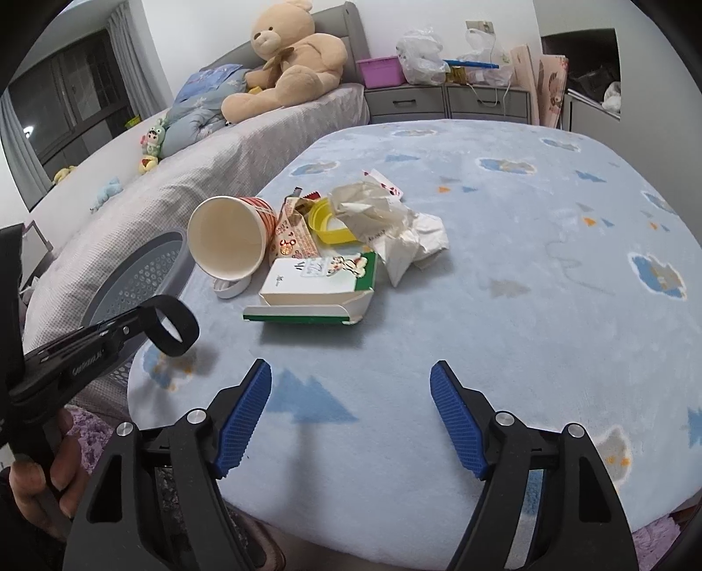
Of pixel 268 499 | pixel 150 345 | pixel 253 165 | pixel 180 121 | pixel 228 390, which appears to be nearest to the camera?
pixel 228 390

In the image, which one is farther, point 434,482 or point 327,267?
point 327,267

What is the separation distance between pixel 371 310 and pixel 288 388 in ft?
0.247

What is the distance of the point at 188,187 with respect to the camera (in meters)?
0.504

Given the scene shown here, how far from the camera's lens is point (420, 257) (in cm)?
18.2

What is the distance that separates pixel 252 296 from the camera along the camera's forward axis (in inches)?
8.72

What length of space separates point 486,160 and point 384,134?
0.803ft

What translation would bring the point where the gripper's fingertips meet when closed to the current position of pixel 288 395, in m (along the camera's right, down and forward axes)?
(-0.039, 0.025, 0.024)

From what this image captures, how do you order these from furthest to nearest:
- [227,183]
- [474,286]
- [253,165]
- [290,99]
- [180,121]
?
1. [180,121]
2. [290,99]
3. [253,165]
4. [227,183]
5. [474,286]

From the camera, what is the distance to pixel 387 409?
0.444ft

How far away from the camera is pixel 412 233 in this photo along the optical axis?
17.6 centimetres

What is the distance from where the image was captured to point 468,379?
0.442 feet

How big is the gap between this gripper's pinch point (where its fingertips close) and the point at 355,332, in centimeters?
4.7

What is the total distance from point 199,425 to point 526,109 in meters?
1.668

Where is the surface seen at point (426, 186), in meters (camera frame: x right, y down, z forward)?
(0.086, -0.123, 0.285)

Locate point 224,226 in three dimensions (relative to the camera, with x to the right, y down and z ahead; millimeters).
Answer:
(-103, -55, 198)

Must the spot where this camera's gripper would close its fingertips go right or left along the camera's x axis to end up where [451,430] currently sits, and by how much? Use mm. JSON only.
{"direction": "right", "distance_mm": 37}

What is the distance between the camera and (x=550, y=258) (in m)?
0.174

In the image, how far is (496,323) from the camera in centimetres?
15.3

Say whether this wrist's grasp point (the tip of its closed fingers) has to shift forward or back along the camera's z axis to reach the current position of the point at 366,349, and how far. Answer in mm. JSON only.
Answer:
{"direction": "forward", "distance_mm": 35}

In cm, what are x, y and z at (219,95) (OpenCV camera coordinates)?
(-79.9, -120.6, 115.4)

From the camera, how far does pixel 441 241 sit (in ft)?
0.589

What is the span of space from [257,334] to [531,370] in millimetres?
187

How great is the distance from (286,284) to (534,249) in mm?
199

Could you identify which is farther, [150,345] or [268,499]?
[150,345]

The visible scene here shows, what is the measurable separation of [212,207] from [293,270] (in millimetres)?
88

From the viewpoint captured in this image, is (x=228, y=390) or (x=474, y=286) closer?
(x=228, y=390)
